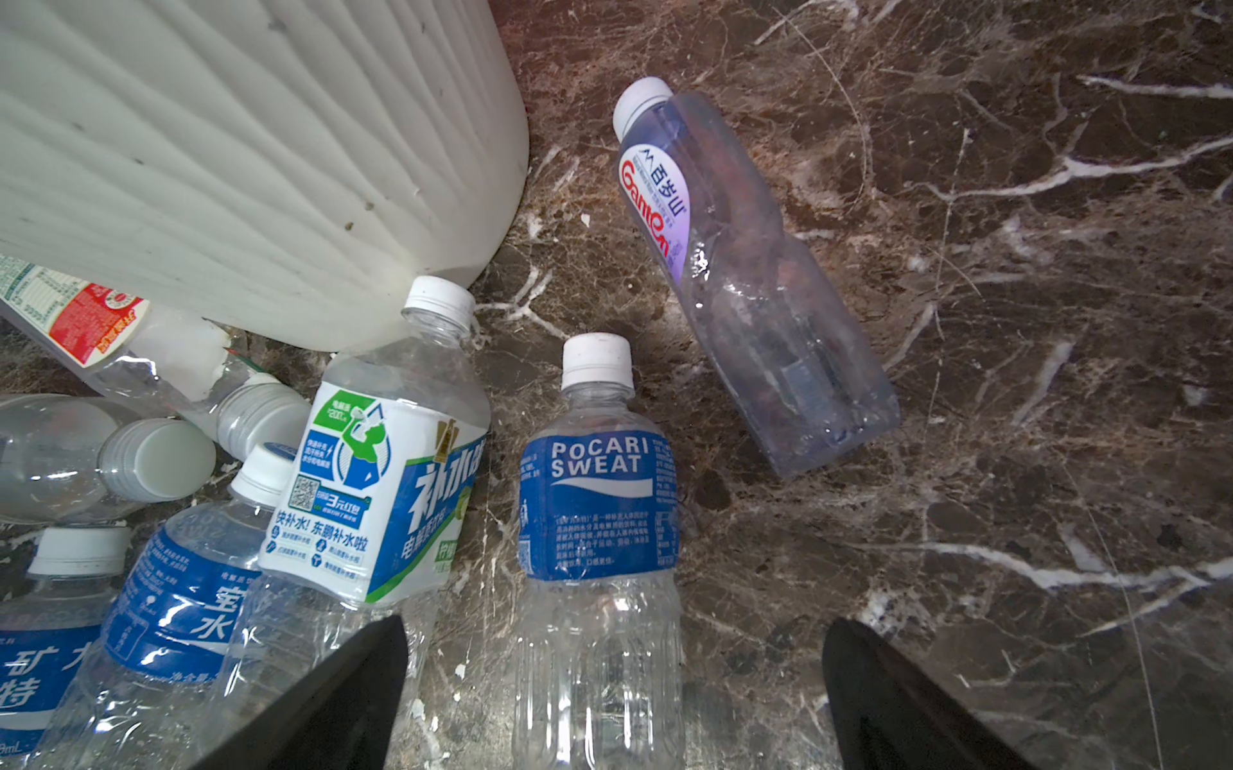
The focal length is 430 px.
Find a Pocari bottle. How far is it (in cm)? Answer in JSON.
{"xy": [597, 683], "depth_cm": 14.0}
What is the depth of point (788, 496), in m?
0.196
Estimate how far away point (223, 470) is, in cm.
25.9
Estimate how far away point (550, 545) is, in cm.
15.0
